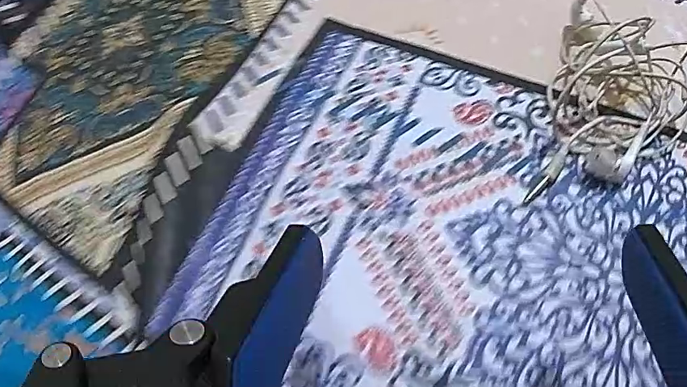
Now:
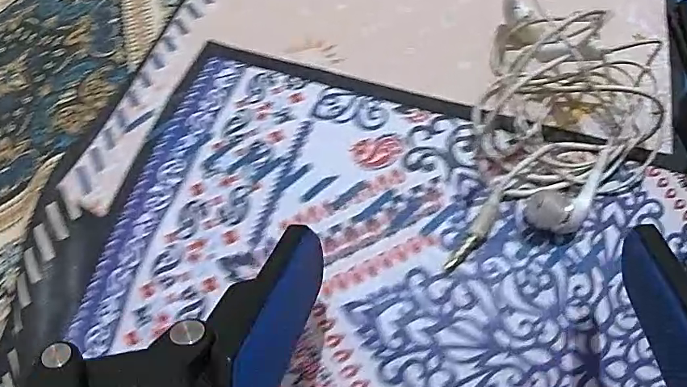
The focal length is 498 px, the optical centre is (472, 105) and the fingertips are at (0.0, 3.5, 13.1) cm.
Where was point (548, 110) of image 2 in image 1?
[602, 93]
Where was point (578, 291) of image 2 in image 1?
[621, 225]
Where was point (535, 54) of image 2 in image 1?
[595, 49]
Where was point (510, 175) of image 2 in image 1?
[573, 137]
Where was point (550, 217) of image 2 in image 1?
[603, 168]
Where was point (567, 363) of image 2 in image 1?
[612, 279]
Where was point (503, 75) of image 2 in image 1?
[569, 63]
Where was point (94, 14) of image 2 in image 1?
out of view
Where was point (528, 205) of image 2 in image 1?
[587, 159]
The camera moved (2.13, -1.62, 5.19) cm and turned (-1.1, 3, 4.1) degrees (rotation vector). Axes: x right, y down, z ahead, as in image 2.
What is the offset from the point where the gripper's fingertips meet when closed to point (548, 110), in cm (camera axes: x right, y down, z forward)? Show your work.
Match in image 1: (602, 93)
Lens distortion: small
With the camera's turn undone = (602, 93) rotated by (1.1, -3, -4.1) degrees = (573, 75)
Disparity in y = 75 - 110 = -35 px
Pixels from centre = 75 - 105 = -30 px
Depth = (focal length * move down - pixels from centre * move ahead) / disparity = (498 * (-1.62) - (-30) * 5.19) / (-35) = (-806.76 - (-155.7)) / (-35) = -651.06 / (-35) = 18.6 cm
Right of the camera = (x - centre x) * depth / focal length = (548 - 472) * 18.6 / 498 = 2.8 cm
Down from the camera = (y - centre y) * depth / focal length = (110 - 105) * 18.6 / 498 = 0.2 cm
From the fingertips = (right, down, depth) - fingertips = (2.8, 0.2, 18.6) - (0.0, 3.5, 13.1) = (2.8, -3.3, 5.5) cm
Would the fingertips close on that exact spot? no
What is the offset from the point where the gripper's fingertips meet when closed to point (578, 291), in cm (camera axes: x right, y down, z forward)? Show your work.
Match in image 1: (621, 225)
Lens distortion: large, but it has little effect on this depth
With the camera's turn undone = (621, 225) rotated by (1.1, -3, -4.1) degrees = (600, 203)
Disparity in y = 203 - 291 = -88 px
Pixels from centre = 203 - 105 = 98 px
Depth = (focal length * move down - pixels from centre * move ahead) / disparity = (498 * (-1.62) - 98 * 5.19) / (-88) = (-806.76 - 508.62) / (-88) = -1315.38 / (-88) = 14.9 cm
Right of the camera ~ 3.4 cm
Down from the camera ~ 6.0 cm
From the fingertips = (right, down, depth) - fingertips = (3.4, 6.0, 14.9) - (0.0, 3.5, 13.1) = (3.4, 2.5, 1.8) cm
Would the fingertips close on that exact spot? no
